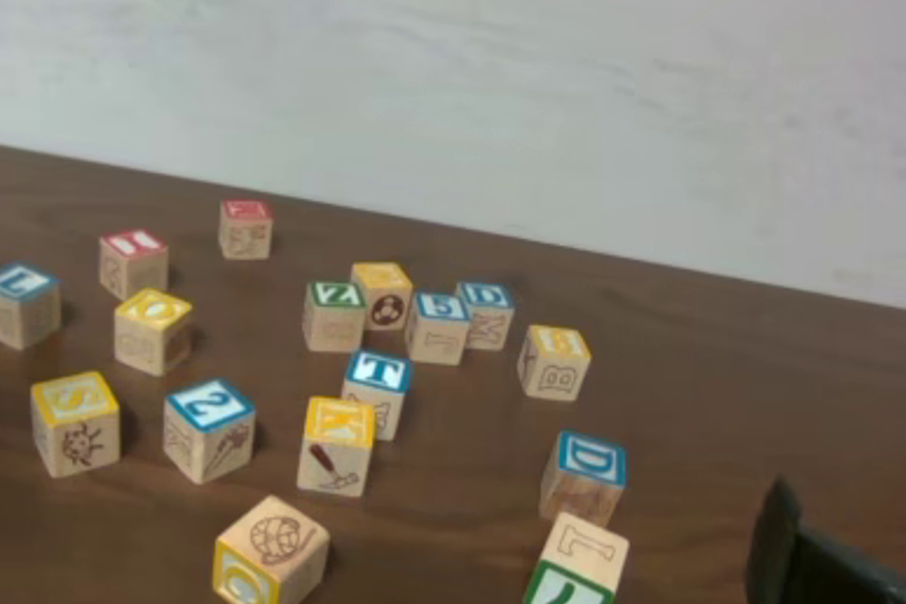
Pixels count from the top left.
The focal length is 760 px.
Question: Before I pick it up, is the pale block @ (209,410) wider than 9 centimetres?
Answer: no

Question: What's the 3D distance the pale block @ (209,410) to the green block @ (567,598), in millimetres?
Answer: 165 millimetres

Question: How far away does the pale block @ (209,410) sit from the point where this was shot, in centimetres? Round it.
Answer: 33 centimetres

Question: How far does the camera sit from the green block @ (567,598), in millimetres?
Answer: 293 millimetres

